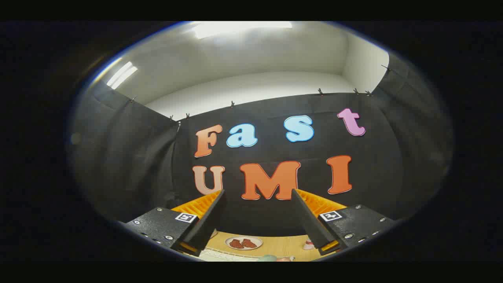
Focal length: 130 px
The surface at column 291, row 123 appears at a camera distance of 0.792 m.
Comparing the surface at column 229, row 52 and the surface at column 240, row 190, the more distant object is the surface at column 229, row 52.
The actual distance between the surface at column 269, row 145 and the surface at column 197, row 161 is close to 0.551 m.
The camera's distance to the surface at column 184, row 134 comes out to 1.031 m.
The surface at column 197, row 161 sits 0.899 m from the camera.
